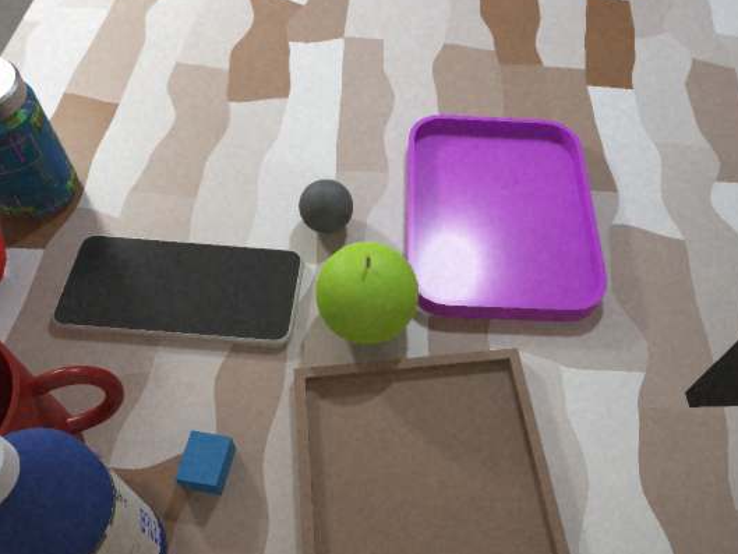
### Where along the depth axis is the bottle located at (x=39, y=521), counting from the camera?
[A] 0.171 m
[B] 0.254 m
[B] 0.254 m

### Camera-to-jar located at (x=2, y=136) range?
[A] 0.864 m
[B] 0.431 m
[C] 0.215 m
[D] 1.735 m
[B] 0.431 m

### what is distance between the jar located at (x=2, y=136) and the ball located at (x=325, y=205)
[A] 0.209 m
[B] 0.084 m
[C] 0.329 m
[D] 0.133 m
[A] 0.209 m

### What is the distance between the bottle located at (x=39, y=521) and the phone located at (x=182, y=290), measured point to point?
[A] 0.981 m
[B] 0.103 m
[C] 0.463 m
[D] 0.219 m
[D] 0.219 m

### What's the range from the camera to the ball located at (x=325, y=205)?
[A] 0.465 m
[B] 0.123 m
[C] 0.192 m
[D] 0.299 m
[A] 0.465 m

### I want to know how far the phone located at (x=182, y=290) is from the camera.
[A] 4.636 m
[B] 0.989 m
[C] 0.457 m
[D] 2.141 m
[C] 0.457 m

